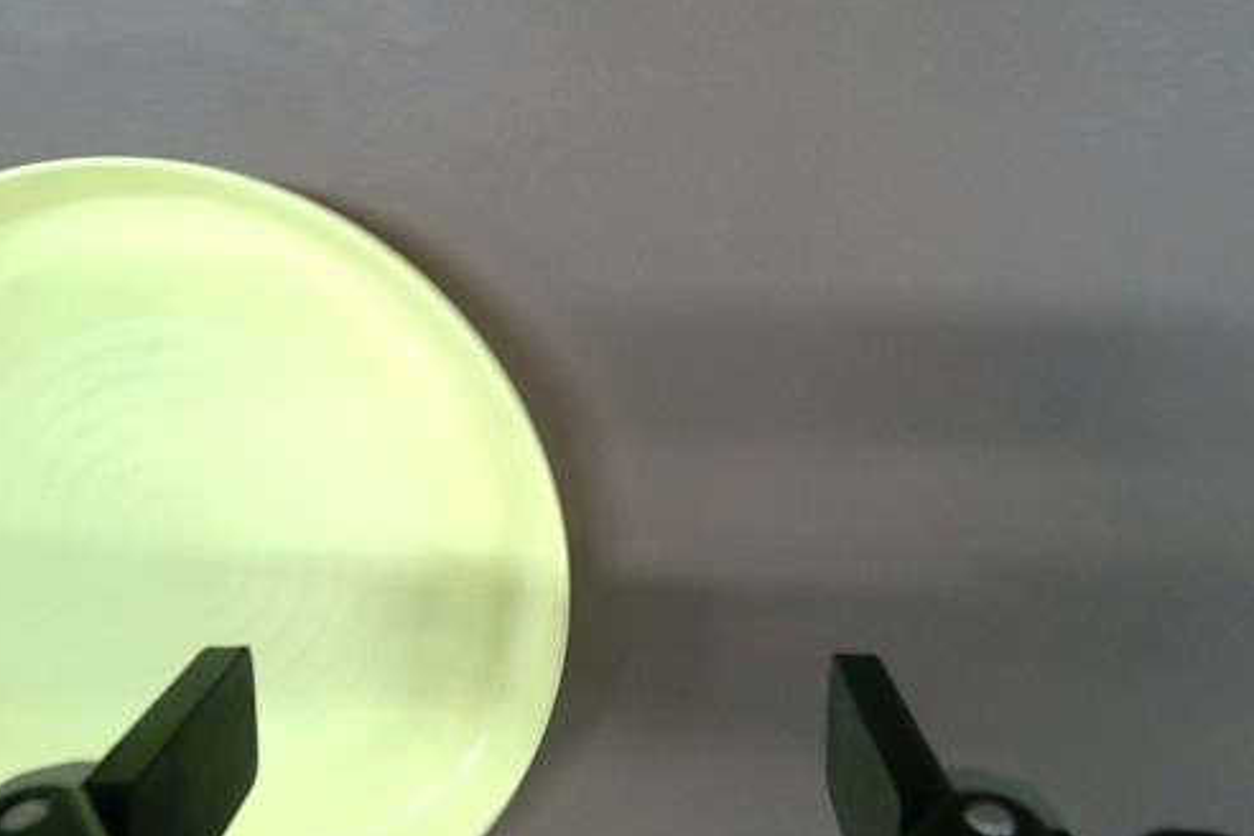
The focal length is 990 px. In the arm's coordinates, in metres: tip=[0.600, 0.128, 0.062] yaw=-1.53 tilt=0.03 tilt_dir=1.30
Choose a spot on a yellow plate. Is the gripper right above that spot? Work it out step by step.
Yellow plate: pixel (133, 411)
Where the gripper would land: (571, 570)
Error right in the image ≈ -0.100 m
Error up in the image ≈ 0.033 m
Image right, in the arm's axes = (cos(yaw), sin(yaw)) = (cos(-1.53), sin(-1.53)) = (0.041, -0.999)
Image up, in the arm's axes = (-sin(yaw), cos(yaw)) = (0.999, 0.041)
Move = error right * image right + error up * image up = -0.100 * (0.041, -0.999) + 0.033 * (0.999, 0.041) = (0.029, 0.101) m
Goal = tip + move = (0.600, 0.128) + (0.029, 0.101) = (0.629, 0.229) m
Distance to move = sqrt(0.029^2 + 0.101^2) = 0.105 m
Lined up (within 0.02 m)? 0.105 >= 0.02, so no
